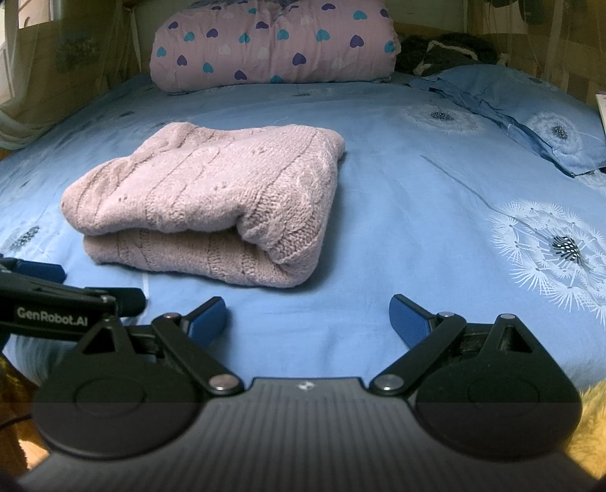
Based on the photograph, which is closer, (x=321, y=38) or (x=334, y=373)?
(x=334, y=373)

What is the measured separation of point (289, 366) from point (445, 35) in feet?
4.888

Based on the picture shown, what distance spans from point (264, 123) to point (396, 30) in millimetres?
1192

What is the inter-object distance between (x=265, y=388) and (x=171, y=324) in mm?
42

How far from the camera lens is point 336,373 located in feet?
0.401

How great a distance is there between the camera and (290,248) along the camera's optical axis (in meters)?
0.143

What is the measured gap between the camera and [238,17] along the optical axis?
28.19 inches

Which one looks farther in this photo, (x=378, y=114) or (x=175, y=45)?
(x=175, y=45)

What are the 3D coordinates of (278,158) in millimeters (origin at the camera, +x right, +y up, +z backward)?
(-18, 47, -170)

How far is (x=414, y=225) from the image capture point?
21.2 cm

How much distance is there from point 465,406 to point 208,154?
0.636 feet

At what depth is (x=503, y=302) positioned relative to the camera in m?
0.142

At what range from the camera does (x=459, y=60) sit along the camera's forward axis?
90.3 centimetres

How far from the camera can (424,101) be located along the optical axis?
583 millimetres

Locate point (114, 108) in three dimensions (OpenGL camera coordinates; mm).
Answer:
(-821, 537, -897)

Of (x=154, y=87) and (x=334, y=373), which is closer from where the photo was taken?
(x=334, y=373)

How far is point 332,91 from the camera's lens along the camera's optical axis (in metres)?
0.689

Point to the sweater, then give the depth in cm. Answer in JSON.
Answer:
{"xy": [212, 196], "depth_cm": 13.8}

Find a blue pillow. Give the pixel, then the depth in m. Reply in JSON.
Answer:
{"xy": [530, 114], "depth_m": 0.377}
